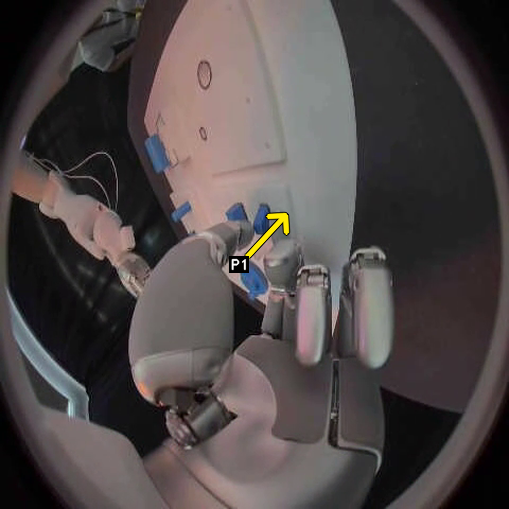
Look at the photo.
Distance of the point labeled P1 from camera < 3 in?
no
